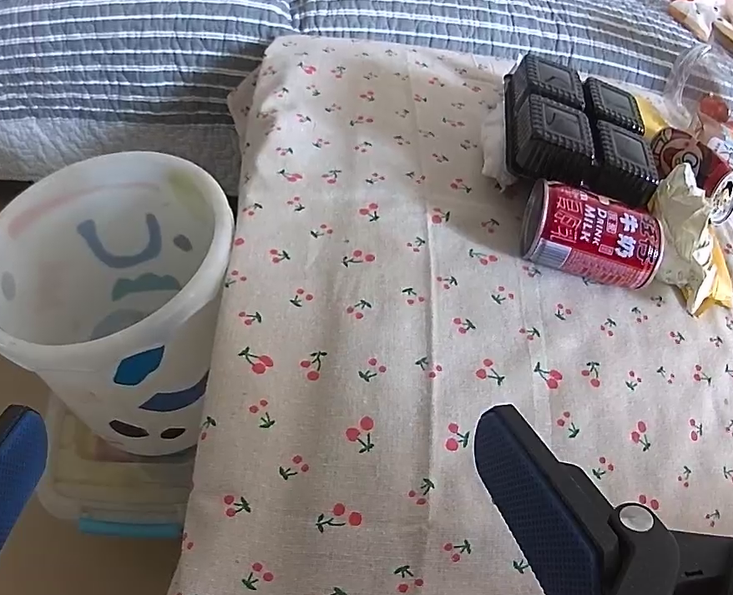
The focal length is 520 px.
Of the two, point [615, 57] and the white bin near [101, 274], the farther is point [615, 57].
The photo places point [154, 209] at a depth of 38 centimeters.
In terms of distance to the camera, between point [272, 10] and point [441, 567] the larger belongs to point [272, 10].
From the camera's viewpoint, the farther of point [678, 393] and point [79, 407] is point [79, 407].
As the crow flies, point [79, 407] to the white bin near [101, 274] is 15 centimeters.
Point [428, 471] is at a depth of 22 centimeters.
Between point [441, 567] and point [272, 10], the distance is 53 centimeters.
